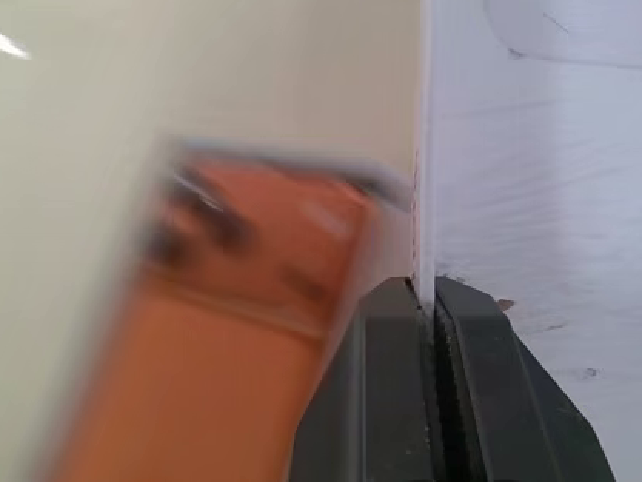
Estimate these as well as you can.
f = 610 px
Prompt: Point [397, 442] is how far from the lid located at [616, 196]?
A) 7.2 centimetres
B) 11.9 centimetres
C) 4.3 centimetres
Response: A

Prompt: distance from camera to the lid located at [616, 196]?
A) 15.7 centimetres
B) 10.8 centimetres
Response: B

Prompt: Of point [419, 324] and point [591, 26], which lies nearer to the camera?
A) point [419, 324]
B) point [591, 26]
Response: A

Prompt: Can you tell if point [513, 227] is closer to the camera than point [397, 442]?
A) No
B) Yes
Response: A

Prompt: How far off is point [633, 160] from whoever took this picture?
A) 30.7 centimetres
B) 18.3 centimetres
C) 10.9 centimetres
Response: C

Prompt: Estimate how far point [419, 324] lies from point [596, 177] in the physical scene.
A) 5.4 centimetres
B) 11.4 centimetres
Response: A

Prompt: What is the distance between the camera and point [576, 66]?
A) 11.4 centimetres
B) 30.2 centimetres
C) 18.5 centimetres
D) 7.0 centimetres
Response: A

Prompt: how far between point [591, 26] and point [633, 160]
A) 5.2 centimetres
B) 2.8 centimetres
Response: B

